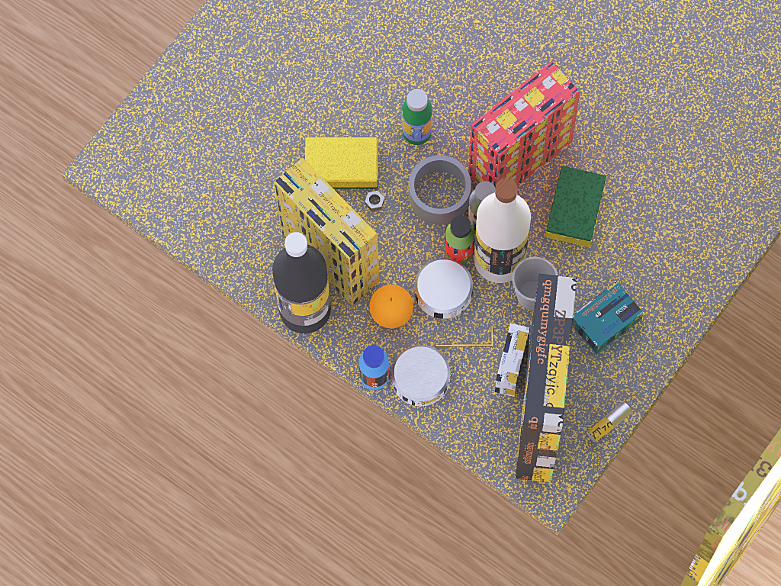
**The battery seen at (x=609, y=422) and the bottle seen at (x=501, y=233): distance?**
Going straight from the battery seen at (x=609, y=422) to the bottle seen at (x=501, y=233) covers 0.33 meters.

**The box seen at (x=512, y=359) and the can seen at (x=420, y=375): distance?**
Going straight from the box seen at (x=512, y=359) to the can seen at (x=420, y=375) covers 0.14 meters.

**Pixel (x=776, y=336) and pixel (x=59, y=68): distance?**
Going straight from pixel (x=776, y=336) to pixel (x=59, y=68) covers 1.39 meters.

